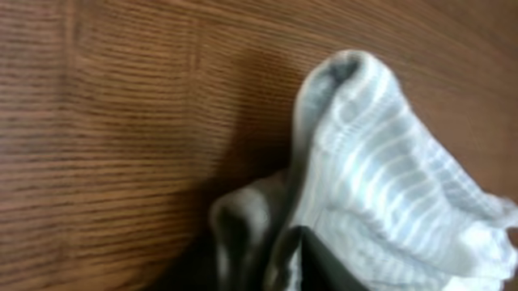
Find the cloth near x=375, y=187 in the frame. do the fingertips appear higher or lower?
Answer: In the frame, the fingertips appear lower than the cloth near x=375, y=187.
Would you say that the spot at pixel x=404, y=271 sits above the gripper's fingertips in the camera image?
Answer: No.
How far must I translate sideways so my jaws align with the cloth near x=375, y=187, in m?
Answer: I'd say 0.059 metres to the right.
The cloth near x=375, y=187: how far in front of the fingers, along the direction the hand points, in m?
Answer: Close to 0.038 metres.
